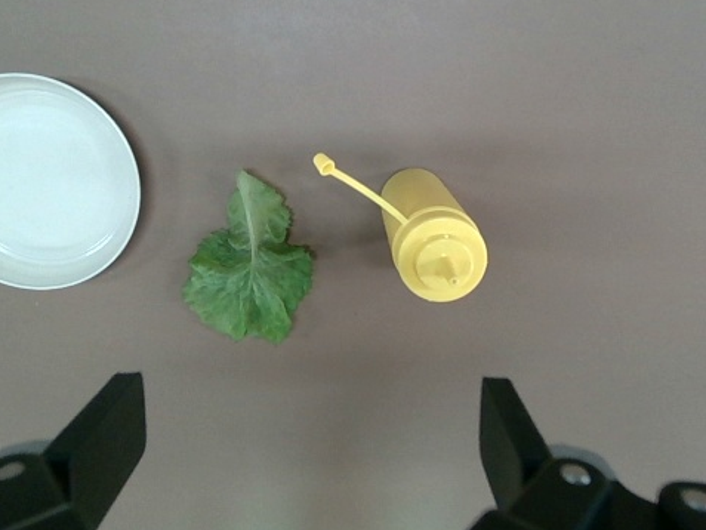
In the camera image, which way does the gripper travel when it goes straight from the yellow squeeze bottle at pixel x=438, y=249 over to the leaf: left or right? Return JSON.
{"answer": "left"}

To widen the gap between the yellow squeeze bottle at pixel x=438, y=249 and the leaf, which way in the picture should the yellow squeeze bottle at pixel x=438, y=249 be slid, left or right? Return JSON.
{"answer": "right"}

